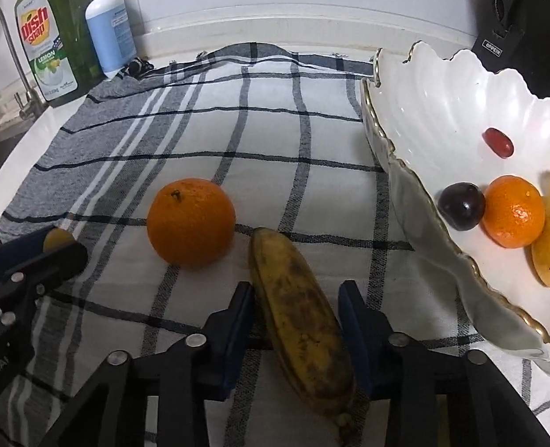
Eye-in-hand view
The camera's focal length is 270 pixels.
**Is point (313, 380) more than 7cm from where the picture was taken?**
yes

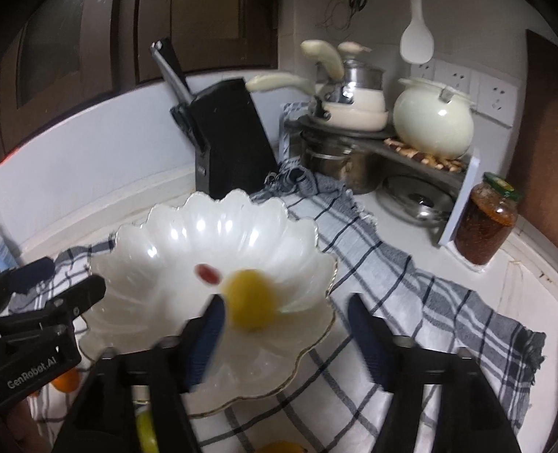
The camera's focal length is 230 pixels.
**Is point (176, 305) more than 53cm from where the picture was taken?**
no

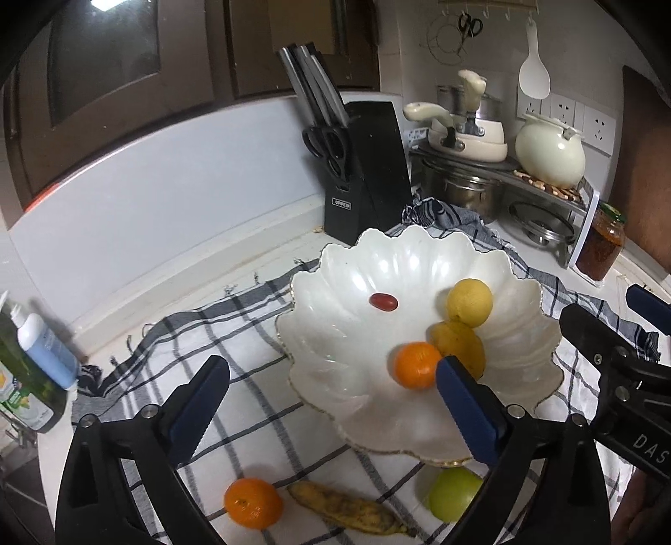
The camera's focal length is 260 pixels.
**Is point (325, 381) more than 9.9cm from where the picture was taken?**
yes

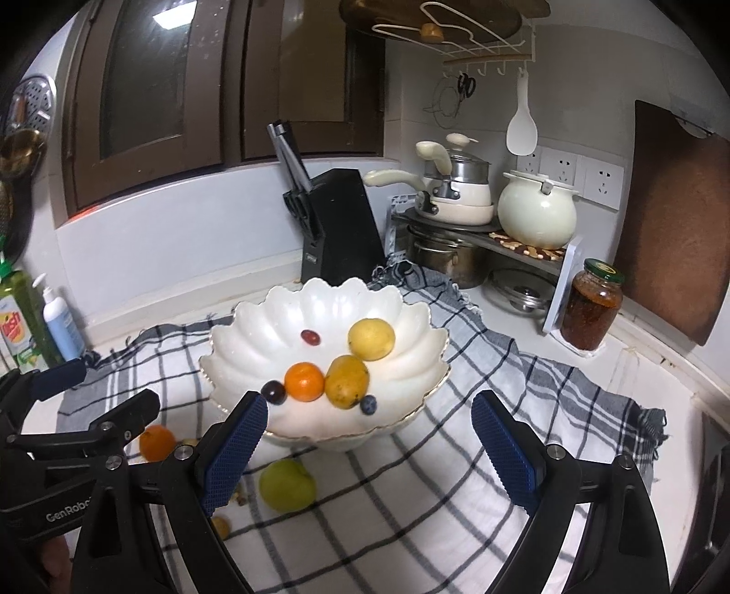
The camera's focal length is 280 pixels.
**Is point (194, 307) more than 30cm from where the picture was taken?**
yes

